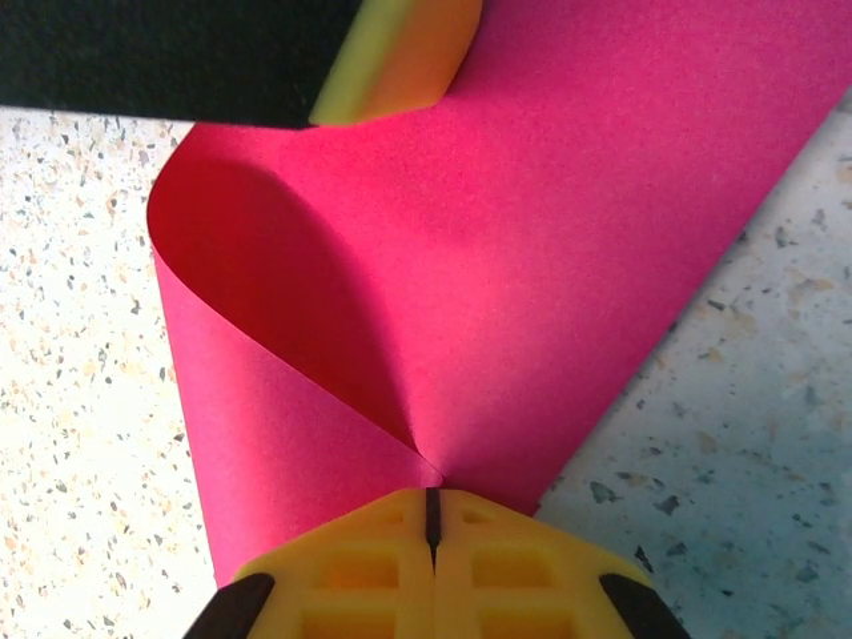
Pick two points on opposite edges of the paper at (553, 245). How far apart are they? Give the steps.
Physical size: about 11.5 cm
Edge pixels: (169, 335), (764, 196)
Size in the image = sqrt((764 - 169)^2 + (335 - 196)^2) = 611 px
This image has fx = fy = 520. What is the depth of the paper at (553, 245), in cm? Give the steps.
Distance = focal length * physical size / size in the image = 520 * 11.5 / 611 = 9.8 cm
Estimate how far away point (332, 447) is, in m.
0.101
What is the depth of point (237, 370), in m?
0.107
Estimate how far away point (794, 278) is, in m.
0.072
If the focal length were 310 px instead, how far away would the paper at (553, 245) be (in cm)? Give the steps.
Distance = focal length * physical size / size in the image = 310 * 11.5 / 611 = 5.8 cm
